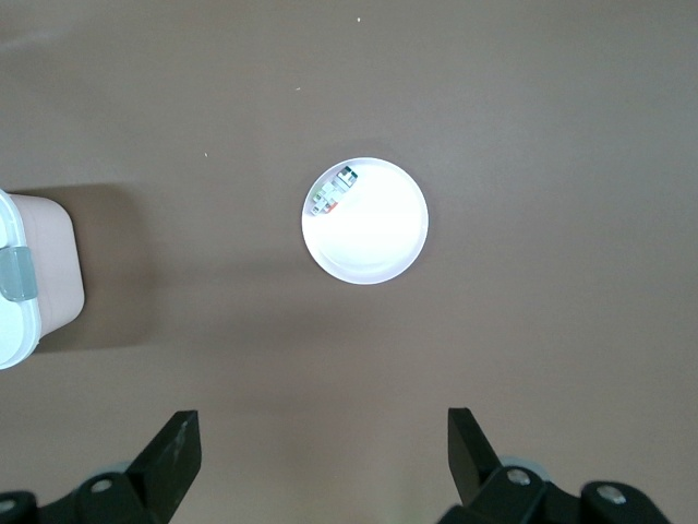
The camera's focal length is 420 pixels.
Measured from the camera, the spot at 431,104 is 60.9 centimetres away.
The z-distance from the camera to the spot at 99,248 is 65.4 centimetres.
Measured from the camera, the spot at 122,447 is 70.0 centimetres away.
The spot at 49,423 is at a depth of 69.7 centimetres.
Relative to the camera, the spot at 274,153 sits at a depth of 62.6 centimetres.
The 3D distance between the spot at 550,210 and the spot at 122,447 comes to 78.4 centimetres.
